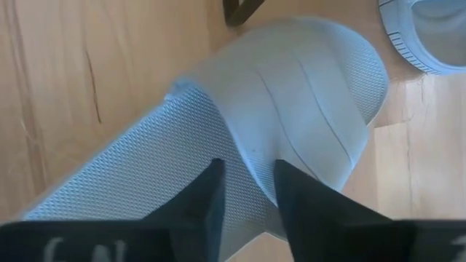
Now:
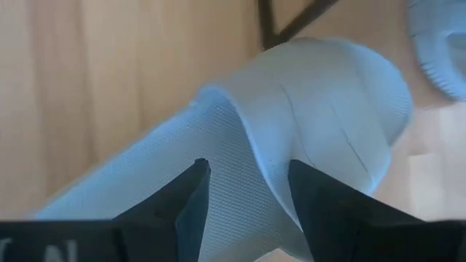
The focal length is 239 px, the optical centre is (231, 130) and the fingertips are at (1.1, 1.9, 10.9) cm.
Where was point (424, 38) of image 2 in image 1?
[392, 7]
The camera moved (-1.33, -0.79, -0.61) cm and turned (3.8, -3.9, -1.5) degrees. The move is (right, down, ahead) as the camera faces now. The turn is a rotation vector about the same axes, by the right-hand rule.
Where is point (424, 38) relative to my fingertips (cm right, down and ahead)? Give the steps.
Match in image 1: (392, 7)
Lens distortion: small
Without the rotation = (392, 7) rotated by (-3.8, 3.9, 1.5) degrees = (414, 25)
Parallax in y = 25 − 38 = -13 px
Pixels from centre = 25 − 130 = -105 px
Depth = (focal length × move down − pixels from centre × move ahead) / parallax = (239 × (-0.79) − (-105) × (-0.61)) / (-13) = (-188.81 − 64.05) / (-13) = -252.86 / (-13) = 19.5 cm
Right of the camera ≈ 15.9 cm
Down from the camera ≈ -7.7 cm
Offset = (right, down, depth) − fingertips = (15.9, -7.7, 19.5) − (1.1, 1.9, 10.9) = (14.8, -9.6, 8.6) cm
Is that point where the fingertips would close? no
